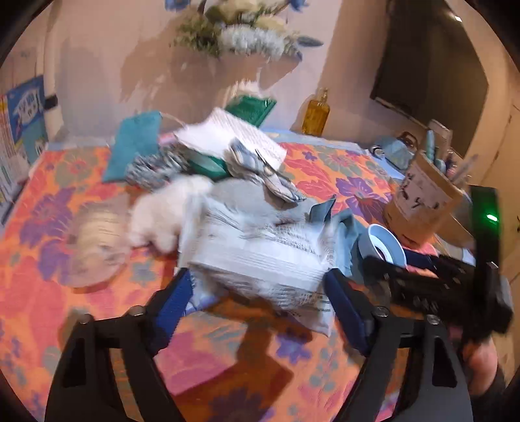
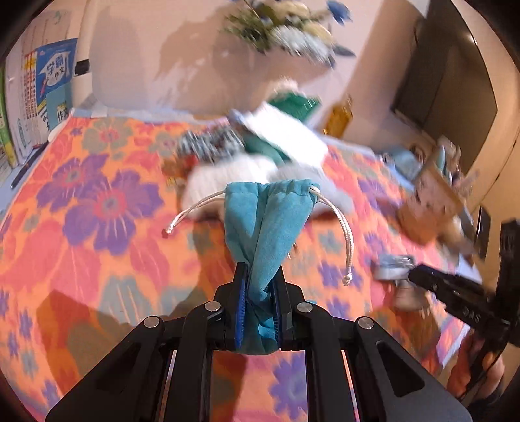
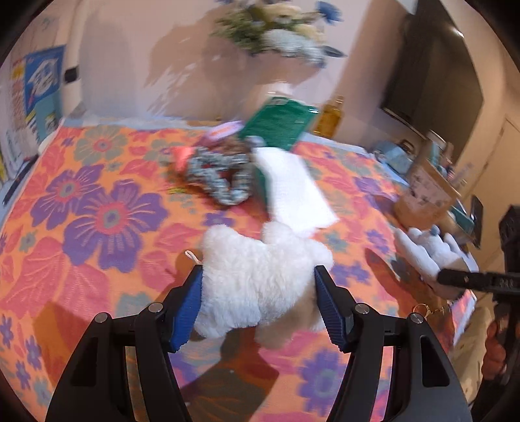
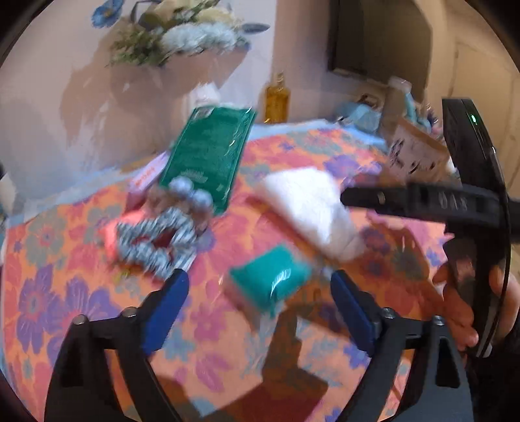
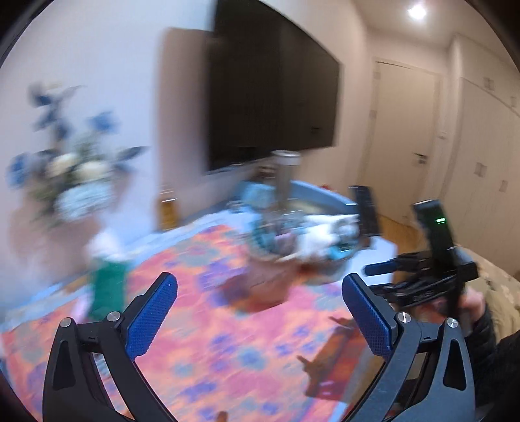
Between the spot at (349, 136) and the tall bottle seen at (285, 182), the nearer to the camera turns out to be the tall bottle seen at (285, 182).
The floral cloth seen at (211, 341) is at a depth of 0.277 m.
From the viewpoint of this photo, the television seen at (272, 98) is 0.558 m away.
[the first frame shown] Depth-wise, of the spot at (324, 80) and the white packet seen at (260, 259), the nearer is the white packet seen at (260, 259).
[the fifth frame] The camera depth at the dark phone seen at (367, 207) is 0.537 m.
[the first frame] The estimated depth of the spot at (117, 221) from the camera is 0.141 m.
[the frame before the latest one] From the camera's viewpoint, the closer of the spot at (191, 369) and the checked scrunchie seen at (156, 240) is the spot at (191, 369).
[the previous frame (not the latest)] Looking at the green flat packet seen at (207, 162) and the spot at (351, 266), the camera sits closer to the spot at (351, 266).
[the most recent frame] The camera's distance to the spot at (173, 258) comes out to 0.426 m.
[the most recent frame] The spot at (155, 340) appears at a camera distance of 0.256 m.
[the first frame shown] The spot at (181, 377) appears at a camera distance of 0.099 m.
